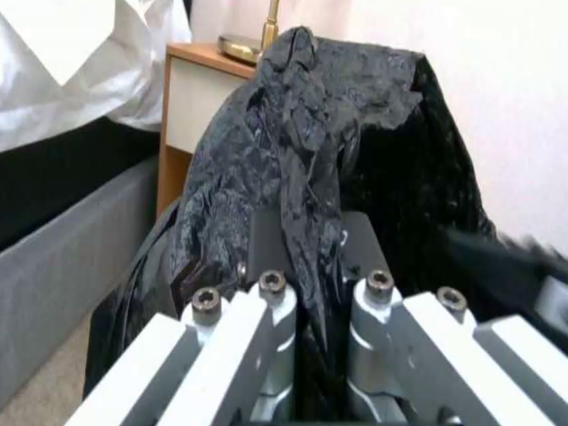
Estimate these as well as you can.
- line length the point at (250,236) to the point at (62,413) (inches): 23.6
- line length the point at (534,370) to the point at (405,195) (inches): 4.0
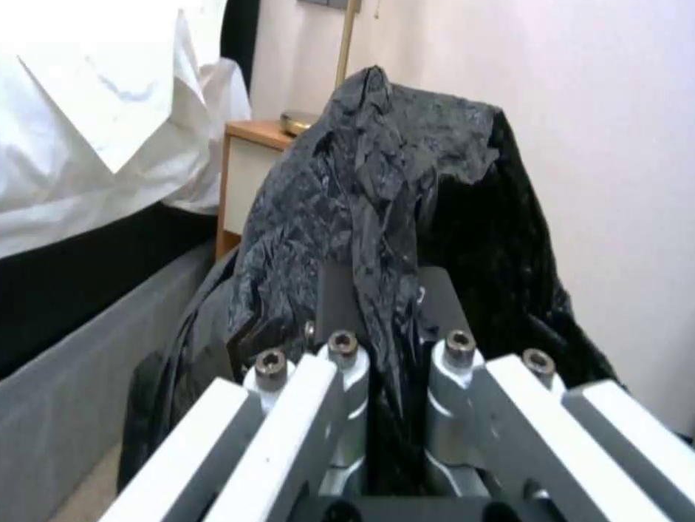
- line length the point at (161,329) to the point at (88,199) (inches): 12.2
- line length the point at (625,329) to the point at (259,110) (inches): 43.0
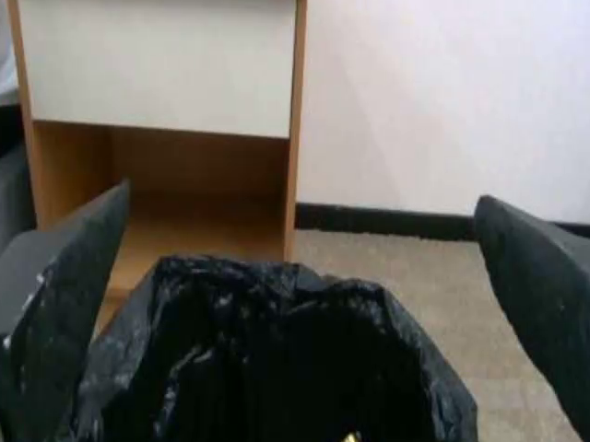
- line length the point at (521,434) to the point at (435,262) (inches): 14.2
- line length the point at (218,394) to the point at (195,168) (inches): 24.2
